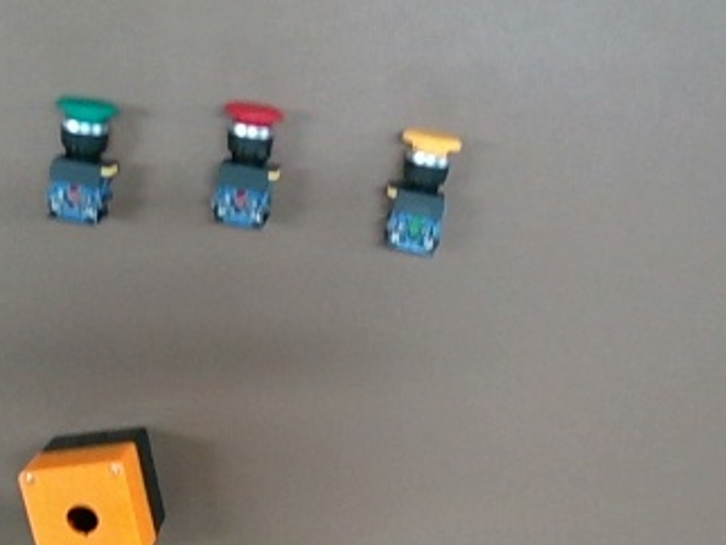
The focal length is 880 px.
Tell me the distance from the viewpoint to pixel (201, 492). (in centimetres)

around 65.2 centimeters

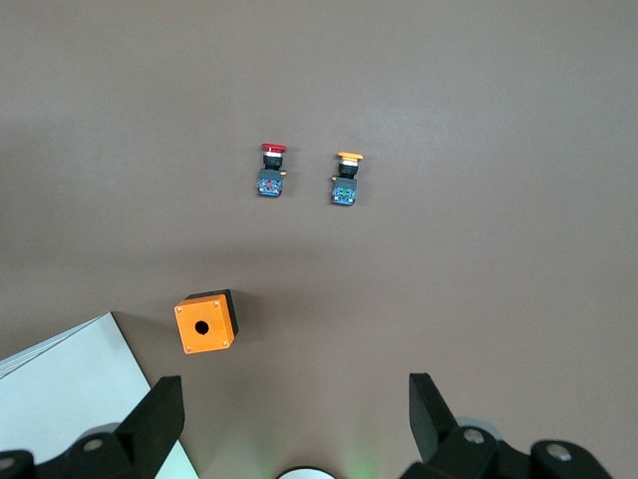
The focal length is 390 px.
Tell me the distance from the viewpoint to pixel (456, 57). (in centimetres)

around 57.1 centimeters

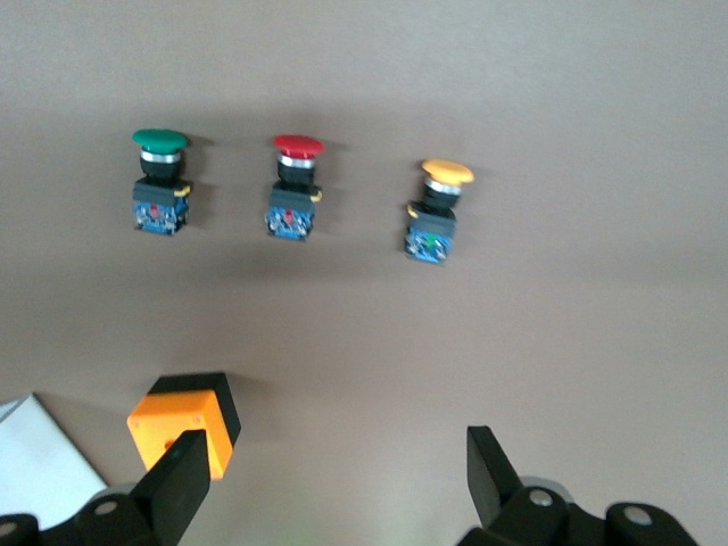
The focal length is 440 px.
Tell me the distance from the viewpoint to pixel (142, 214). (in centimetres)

around 34.9 centimeters

